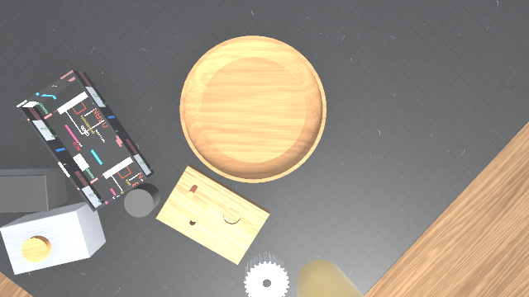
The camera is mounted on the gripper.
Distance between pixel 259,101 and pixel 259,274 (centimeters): 17.8 cm
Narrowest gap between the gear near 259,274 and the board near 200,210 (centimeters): 1.1 cm
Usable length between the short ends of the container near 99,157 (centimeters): 11.7 cm
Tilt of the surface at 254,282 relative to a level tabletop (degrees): 0 degrees
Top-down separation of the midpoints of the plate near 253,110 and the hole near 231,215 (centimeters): 11.1 cm
